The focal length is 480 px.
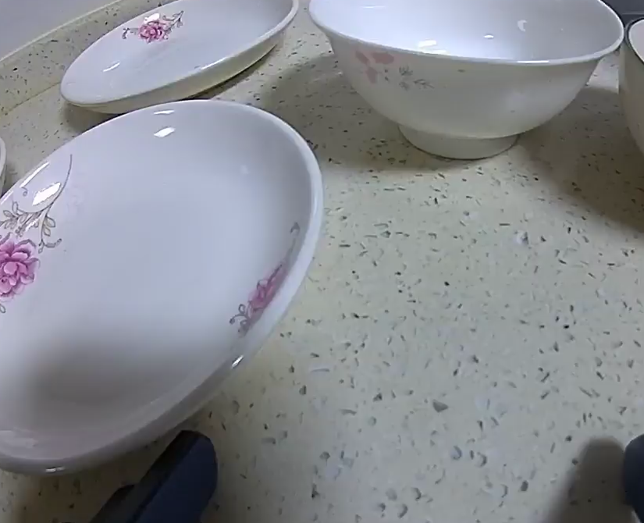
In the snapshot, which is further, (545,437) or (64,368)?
(64,368)

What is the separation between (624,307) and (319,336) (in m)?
0.08

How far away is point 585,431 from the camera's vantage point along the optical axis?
0.09 m

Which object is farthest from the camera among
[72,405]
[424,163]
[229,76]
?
[229,76]

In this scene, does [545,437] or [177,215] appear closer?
[545,437]

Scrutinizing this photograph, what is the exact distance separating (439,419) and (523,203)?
0.08 meters

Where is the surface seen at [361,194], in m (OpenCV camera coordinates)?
(0.012, -0.021, 0.149)

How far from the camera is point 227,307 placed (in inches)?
5.15

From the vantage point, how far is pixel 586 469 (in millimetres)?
86

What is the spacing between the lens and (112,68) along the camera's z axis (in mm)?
263

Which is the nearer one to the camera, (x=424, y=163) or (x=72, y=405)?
(x=72, y=405)

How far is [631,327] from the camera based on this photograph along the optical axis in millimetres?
105

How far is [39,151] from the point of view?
0.717 ft

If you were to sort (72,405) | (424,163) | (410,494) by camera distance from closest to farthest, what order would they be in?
(410,494) → (72,405) → (424,163)

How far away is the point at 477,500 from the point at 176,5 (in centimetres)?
31.0

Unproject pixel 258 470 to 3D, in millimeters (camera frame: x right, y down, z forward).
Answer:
(-16, 46, 99)

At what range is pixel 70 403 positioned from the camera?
12.0 centimetres

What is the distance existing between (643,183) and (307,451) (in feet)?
0.47

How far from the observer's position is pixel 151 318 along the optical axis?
0.442ft

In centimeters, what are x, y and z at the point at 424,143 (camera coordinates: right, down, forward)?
(3.3, -4.0, 15.6)

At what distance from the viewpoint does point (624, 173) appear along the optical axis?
14.3cm

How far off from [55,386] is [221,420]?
59 mm

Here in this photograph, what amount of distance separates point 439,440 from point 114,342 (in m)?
0.10
